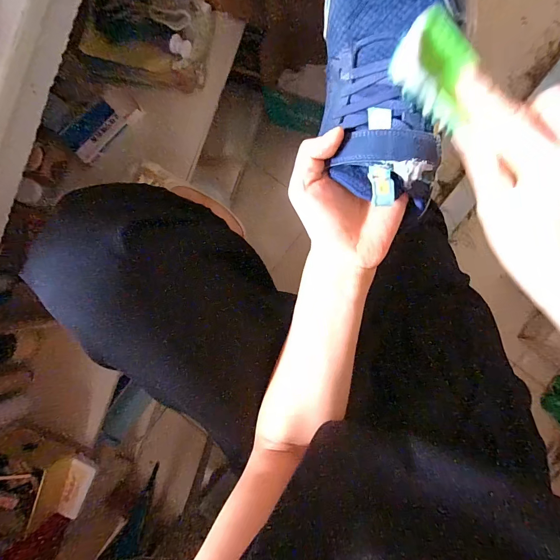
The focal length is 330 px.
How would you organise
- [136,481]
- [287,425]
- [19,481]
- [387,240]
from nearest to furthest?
[387,240]
[287,425]
[19,481]
[136,481]

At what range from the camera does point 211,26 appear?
0.636m

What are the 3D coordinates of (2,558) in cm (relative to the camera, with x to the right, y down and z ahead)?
(-43.4, 43.5, 51.1)

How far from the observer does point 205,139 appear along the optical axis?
65.7 centimetres

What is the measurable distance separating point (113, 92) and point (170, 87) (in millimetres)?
106

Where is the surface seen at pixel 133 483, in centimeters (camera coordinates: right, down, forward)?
(-46.0, 63.7, 102.5)

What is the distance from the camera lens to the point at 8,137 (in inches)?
10.30

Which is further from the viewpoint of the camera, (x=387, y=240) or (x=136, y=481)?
(x=136, y=481)

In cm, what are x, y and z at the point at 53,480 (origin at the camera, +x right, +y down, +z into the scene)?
(-40.2, 35.5, 58.0)

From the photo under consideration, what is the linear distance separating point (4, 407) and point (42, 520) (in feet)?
0.671

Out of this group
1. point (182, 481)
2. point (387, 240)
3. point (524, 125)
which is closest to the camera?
point (524, 125)

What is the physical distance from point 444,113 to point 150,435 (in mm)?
1171

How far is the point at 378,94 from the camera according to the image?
22.7 cm

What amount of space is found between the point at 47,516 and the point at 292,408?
22.79 inches

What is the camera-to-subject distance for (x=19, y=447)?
0.586m

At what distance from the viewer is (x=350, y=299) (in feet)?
0.888

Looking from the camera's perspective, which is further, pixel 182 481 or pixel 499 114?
pixel 182 481

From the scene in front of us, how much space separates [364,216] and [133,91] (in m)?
0.599

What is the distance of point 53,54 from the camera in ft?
0.906

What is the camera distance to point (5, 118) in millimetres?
252

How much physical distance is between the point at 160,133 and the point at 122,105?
8.2 cm

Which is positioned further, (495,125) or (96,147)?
(96,147)

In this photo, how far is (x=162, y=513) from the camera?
1.085 m
